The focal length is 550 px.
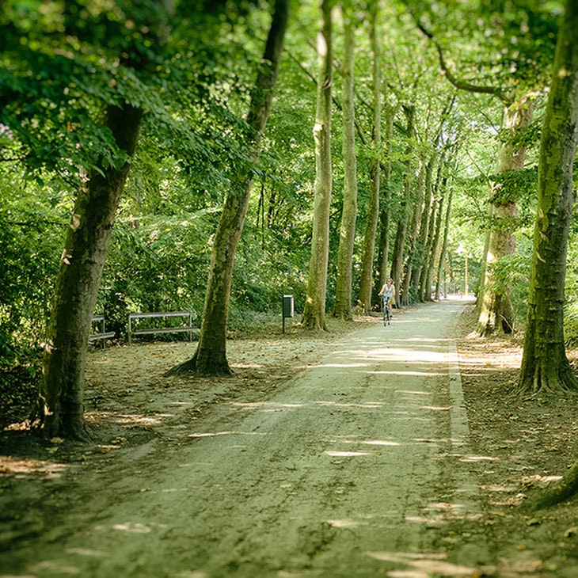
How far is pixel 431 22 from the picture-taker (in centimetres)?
427

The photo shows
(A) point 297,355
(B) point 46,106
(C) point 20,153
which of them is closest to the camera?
(B) point 46,106

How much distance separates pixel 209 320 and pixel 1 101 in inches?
262

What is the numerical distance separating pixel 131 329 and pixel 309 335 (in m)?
5.84

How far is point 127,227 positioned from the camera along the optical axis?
12.2 m

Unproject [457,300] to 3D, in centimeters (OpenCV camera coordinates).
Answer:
(1913, 131, 6269)

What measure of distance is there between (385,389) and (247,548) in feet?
21.0

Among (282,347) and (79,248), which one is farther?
(282,347)

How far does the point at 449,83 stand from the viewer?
577 cm

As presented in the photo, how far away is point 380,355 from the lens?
13945mm

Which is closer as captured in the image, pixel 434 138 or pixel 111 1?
pixel 111 1

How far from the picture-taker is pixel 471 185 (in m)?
14.6

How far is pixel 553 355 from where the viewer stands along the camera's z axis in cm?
895

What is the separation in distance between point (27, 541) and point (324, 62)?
498 cm

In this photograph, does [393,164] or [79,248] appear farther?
[393,164]

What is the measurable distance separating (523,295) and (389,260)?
20.4m

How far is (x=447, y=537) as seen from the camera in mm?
4246

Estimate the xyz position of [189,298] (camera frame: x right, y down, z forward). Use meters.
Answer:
(-3.33, 0.30, 18.45)

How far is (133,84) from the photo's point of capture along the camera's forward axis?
4.57 m

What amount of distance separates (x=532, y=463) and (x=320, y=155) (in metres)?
14.2

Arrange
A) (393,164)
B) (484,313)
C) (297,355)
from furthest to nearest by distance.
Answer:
1. (393,164)
2. (484,313)
3. (297,355)

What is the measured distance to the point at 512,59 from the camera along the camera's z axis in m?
4.82

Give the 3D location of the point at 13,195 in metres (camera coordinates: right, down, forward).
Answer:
(-4.40, -1.49, 8.81)
